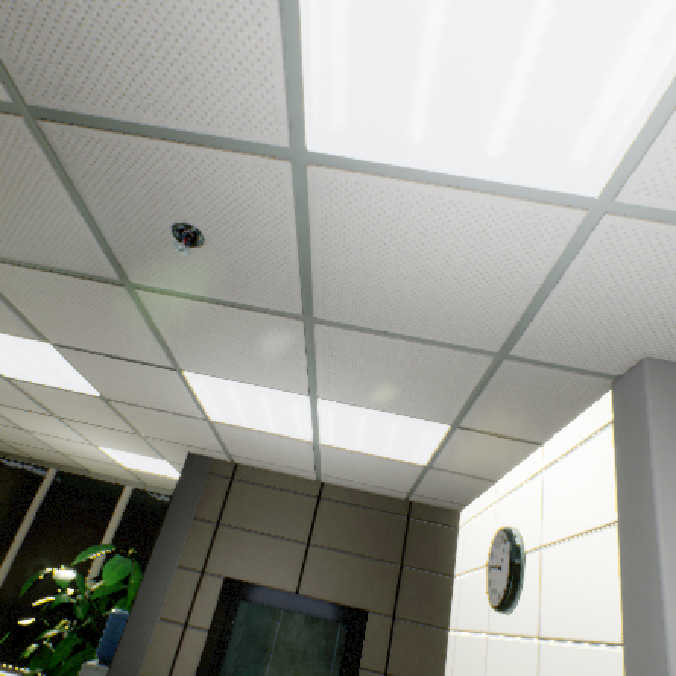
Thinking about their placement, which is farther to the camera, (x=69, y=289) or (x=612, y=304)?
(x=69, y=289)

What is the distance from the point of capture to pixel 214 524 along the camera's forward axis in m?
5.10

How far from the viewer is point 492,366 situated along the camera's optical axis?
258 centimetres

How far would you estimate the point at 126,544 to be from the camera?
7617 mm

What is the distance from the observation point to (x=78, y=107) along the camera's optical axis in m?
1.72

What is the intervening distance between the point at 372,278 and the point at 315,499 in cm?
374

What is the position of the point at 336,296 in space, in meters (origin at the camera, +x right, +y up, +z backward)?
(-0.01, 0.19, -2.33)

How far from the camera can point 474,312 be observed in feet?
7.23

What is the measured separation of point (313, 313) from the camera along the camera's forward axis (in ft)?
8.18

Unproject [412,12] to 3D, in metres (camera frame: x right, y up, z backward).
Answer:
(0.18, 0.79, -1.26)

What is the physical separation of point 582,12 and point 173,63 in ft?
3.62

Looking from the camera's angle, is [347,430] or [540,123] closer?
[540,123]

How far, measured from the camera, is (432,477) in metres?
4.40

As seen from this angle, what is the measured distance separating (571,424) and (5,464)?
9.11 metres

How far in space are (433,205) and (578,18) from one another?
2.16ft

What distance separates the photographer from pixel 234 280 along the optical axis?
239 cm

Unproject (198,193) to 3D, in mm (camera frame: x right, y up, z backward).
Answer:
(-546, 556, -1946)

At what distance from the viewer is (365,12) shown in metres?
1.28

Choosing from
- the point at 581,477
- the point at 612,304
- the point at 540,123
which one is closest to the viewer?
the point at 540,123

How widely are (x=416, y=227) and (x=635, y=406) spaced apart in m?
1.31

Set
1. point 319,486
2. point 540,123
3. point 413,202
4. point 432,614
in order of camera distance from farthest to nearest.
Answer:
point 319,486 → point 432,614 → point 413,202 → point 540,123

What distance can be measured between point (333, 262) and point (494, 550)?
269cm

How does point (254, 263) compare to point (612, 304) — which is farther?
point (254, 263)
